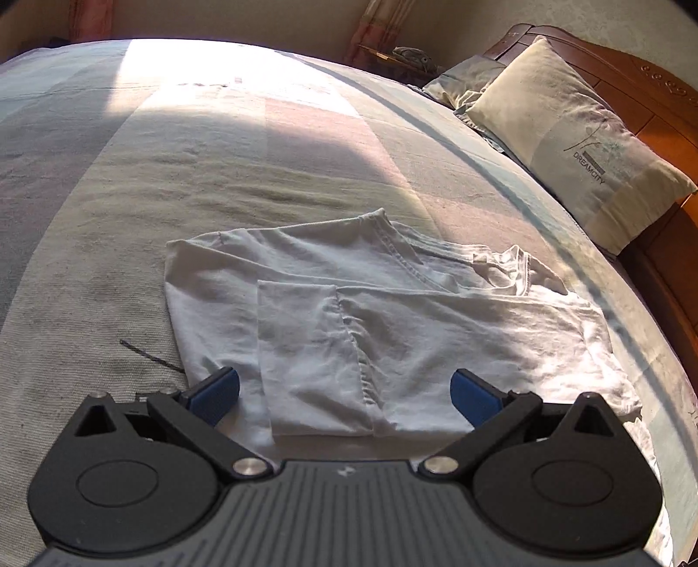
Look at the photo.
[request] What depth does the camera see the surface at (97, 155) at (cm)?
[reply] 21.8 centimetres
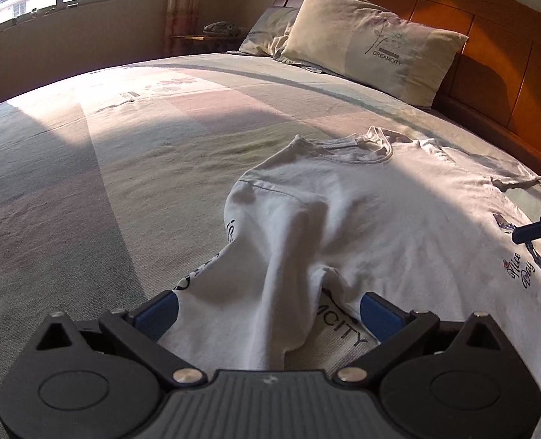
[request] What depth does the camera see the surface at (83, 224) at (cm)?
[reply] 22.3 centimetres
